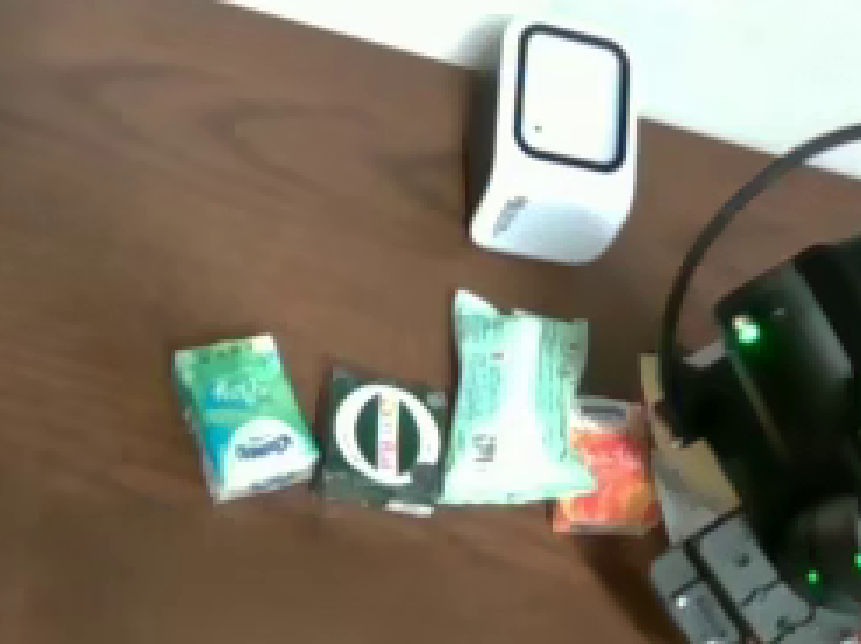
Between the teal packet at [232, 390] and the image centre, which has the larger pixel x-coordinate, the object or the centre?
The centre.

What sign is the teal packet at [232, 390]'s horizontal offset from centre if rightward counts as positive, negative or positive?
Negative.

